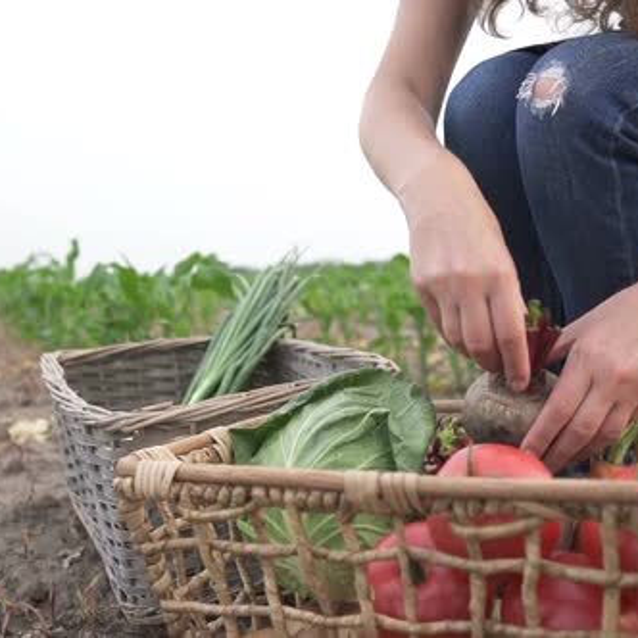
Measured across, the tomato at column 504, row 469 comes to 9.7 centimeters.
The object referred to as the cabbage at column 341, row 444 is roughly 19.6 centimeters long.
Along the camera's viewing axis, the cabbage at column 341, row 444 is 123.5 centimeters out.
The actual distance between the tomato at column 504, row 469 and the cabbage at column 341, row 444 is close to 19.5 centimeters.
